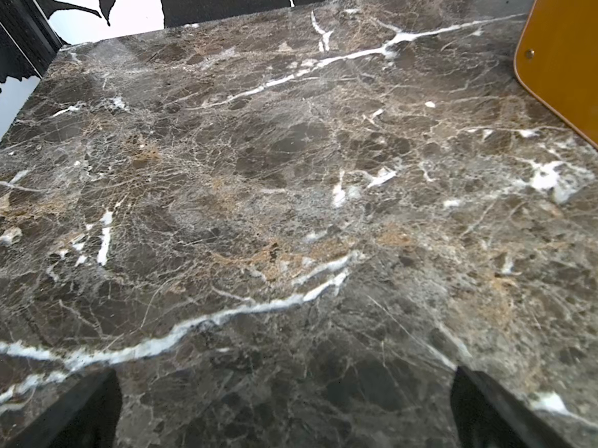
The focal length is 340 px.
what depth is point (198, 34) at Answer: 34cm.
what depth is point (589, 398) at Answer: 14cm.
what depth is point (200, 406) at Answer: 16cm.
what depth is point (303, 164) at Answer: 23cm.
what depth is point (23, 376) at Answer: 18cm.
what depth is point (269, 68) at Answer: 29cm.
